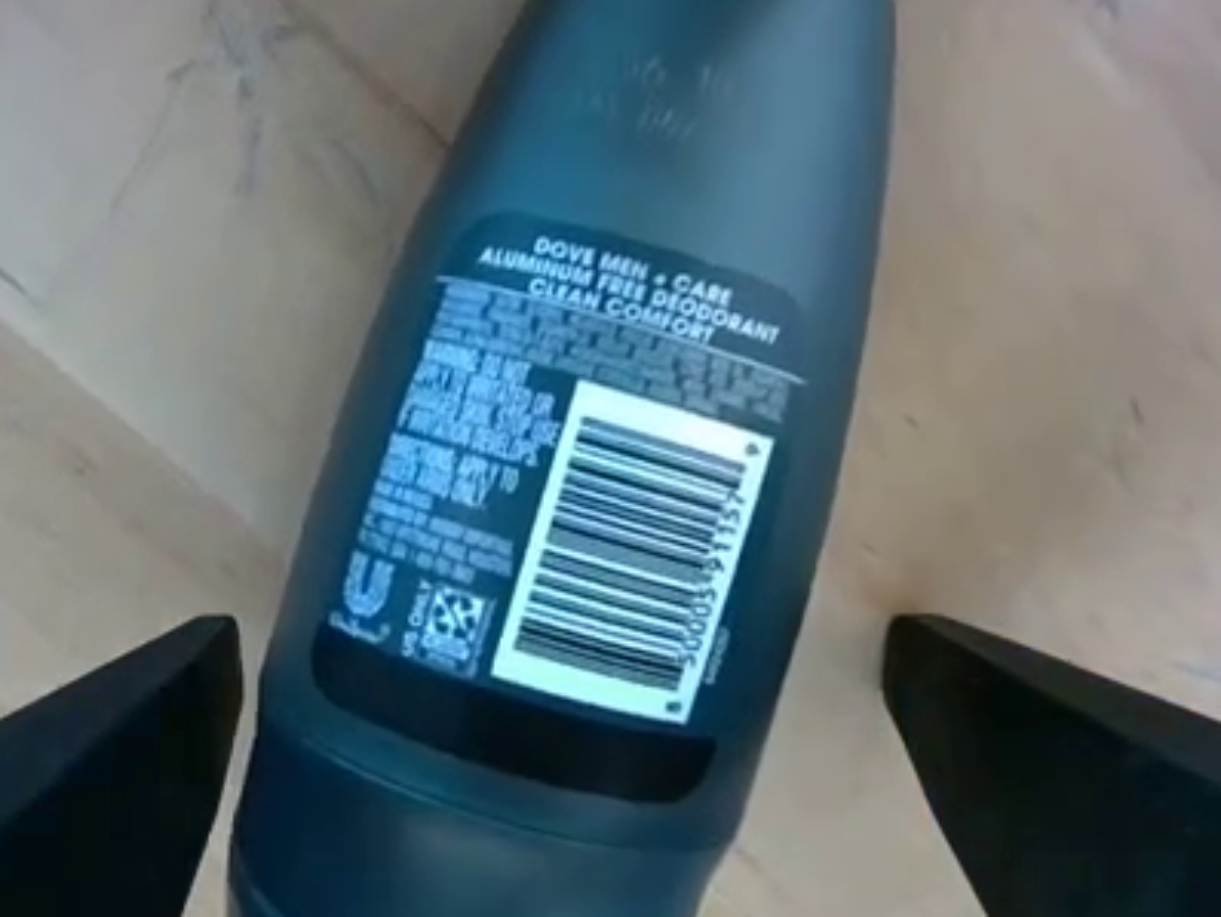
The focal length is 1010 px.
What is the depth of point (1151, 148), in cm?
8.3
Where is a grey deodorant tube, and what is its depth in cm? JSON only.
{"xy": [566, 476], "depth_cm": 7.2}
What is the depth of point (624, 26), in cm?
7.3
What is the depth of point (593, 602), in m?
0.073
